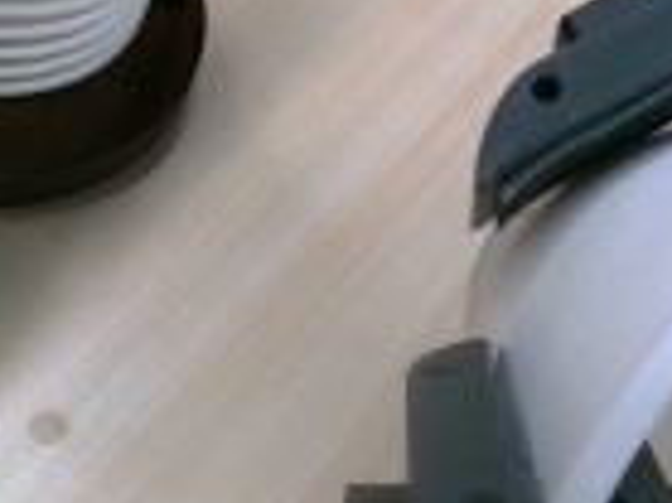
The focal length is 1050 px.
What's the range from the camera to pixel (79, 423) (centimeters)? approximately 18.4 cm
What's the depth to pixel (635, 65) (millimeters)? approximately 108 mm
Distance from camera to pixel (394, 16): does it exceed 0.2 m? yes
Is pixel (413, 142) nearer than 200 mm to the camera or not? no
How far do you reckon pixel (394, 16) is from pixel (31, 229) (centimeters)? approximately 12.1 cm
